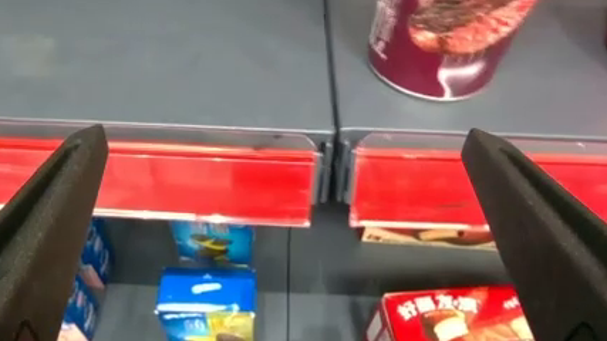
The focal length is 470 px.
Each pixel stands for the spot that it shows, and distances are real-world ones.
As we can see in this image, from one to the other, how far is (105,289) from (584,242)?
1.657ft

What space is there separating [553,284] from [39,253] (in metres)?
0.09

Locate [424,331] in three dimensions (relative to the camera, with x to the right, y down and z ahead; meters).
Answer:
(0.111, 0.151, 0.451)

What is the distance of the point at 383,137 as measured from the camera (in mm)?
215

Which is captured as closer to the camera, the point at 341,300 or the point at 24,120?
the point at 24,120

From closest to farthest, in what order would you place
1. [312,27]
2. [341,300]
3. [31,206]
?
[31,206] < [312,27] < [341,300]

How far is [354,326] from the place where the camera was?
51.7 cm

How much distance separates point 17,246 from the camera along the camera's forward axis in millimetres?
80

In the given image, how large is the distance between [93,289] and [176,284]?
0.376ft

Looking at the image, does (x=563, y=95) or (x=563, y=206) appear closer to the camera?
(x=563, y=206)

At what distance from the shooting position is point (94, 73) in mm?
227

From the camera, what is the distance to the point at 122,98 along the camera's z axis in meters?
0.22

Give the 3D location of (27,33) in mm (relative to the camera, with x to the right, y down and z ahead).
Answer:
(-155, -77, 242)

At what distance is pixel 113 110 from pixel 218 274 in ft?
0.85

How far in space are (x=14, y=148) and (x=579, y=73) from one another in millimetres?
281

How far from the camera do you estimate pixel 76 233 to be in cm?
9.6

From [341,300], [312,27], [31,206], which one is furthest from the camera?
[341,300]

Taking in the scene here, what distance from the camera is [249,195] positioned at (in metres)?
0.23

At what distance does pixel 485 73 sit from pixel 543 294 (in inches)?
5.93

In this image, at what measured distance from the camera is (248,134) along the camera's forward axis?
0.21 m

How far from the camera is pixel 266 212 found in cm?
23.4

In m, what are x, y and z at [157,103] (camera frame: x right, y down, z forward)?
(-0.071, -0.033, 0.219)

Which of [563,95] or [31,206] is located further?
[563,95]
